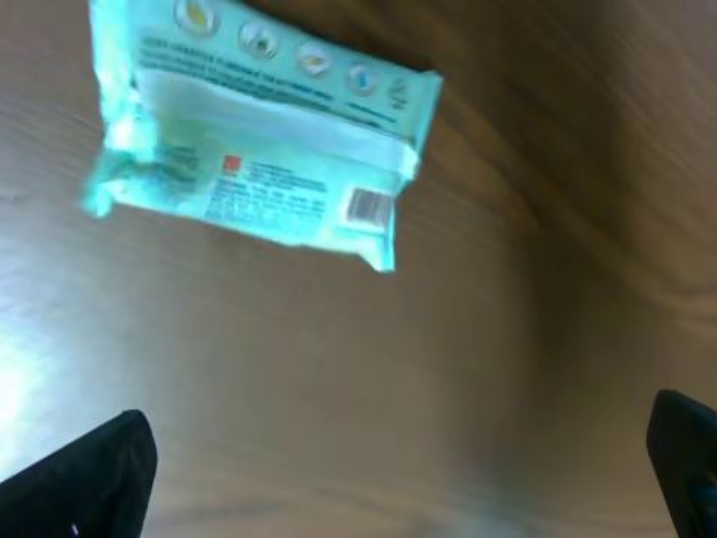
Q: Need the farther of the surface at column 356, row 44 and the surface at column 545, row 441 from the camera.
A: the surface at column 545, row 441
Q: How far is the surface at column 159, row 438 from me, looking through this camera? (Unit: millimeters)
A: approximately 212 mm
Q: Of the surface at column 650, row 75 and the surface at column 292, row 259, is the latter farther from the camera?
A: no
